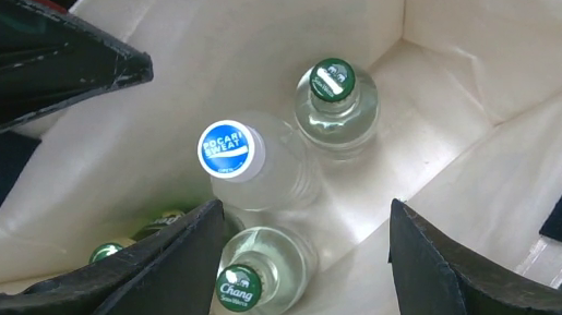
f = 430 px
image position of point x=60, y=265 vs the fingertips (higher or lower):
Lower.
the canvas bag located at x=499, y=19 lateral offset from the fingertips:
Right: 11.1 cm.
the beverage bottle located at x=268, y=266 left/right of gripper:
Left.
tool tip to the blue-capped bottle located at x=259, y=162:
7.6 cm.
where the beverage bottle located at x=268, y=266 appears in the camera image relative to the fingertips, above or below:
Below.
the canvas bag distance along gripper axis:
14.5 cm.
